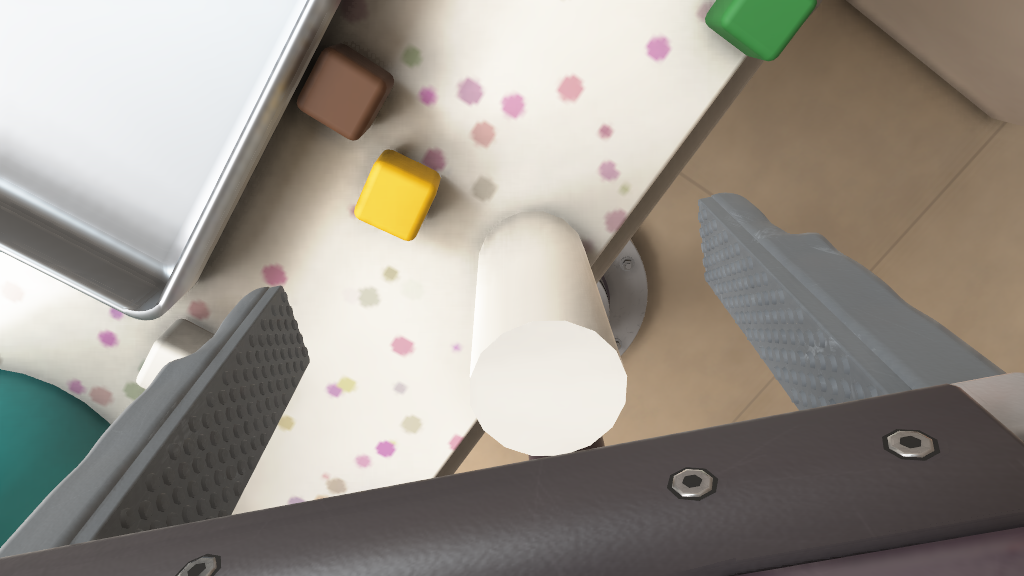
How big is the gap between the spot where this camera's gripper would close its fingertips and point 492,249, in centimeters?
4.7

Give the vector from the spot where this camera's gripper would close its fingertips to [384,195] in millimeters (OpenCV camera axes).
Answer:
(-37, -28, 38)

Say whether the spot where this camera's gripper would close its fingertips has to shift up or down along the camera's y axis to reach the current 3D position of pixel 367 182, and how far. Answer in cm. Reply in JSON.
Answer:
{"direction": "up", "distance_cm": 3.3}

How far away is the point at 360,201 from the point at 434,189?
24mm

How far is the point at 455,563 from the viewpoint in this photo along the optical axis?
0.064 metres

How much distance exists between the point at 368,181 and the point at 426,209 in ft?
0.067

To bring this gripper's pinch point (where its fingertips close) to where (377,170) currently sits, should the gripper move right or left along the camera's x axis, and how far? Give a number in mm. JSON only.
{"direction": "left", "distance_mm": 38}

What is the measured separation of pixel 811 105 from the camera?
1122 mm

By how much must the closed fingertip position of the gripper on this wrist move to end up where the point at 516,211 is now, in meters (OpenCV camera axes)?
(0.006, -0.026, 0.063)

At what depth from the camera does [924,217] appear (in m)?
1.201

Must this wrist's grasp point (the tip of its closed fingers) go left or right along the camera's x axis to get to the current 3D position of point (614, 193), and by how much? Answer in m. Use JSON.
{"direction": "right", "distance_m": 0.041}

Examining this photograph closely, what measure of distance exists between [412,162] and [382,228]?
0.025 meters

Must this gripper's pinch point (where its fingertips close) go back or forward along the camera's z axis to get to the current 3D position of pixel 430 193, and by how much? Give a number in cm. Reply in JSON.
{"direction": "forward", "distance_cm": 3.8}

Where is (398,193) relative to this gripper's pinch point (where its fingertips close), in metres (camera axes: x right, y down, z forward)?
(-0.032, -0.029, 0.037)

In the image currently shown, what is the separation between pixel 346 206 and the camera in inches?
9.73

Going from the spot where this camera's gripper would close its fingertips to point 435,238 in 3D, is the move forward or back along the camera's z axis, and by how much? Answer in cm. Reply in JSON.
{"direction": "forward", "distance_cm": 6.7}

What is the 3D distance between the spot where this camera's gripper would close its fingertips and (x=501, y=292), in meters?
0.006

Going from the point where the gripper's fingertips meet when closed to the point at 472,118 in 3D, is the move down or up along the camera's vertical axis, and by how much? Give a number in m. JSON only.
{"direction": "up", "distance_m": 0.056}

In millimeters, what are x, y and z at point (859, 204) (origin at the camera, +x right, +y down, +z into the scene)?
(597, -143, 1190)

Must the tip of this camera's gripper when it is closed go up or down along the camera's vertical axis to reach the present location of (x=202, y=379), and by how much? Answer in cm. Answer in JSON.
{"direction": "down", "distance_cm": 2.0}
